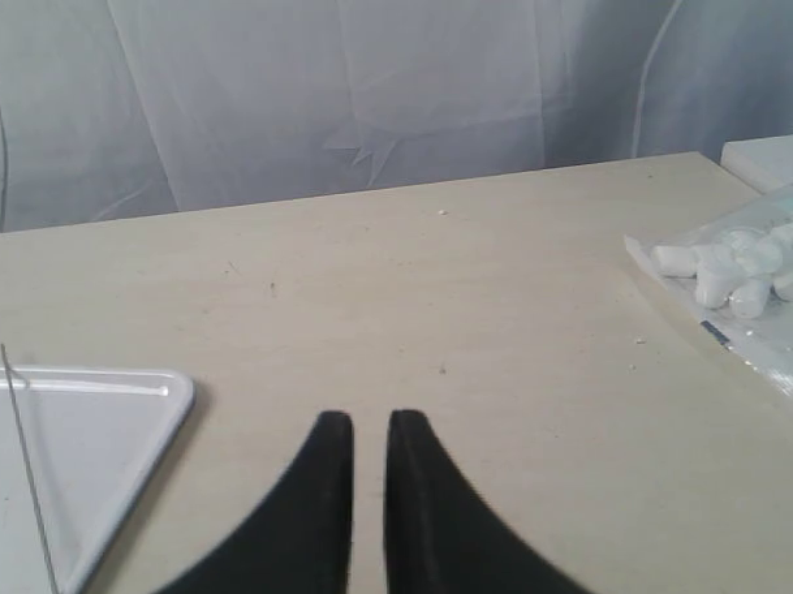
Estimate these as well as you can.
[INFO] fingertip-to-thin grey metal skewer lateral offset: 26 centimetres left
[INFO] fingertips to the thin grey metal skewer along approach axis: 32 centimetres
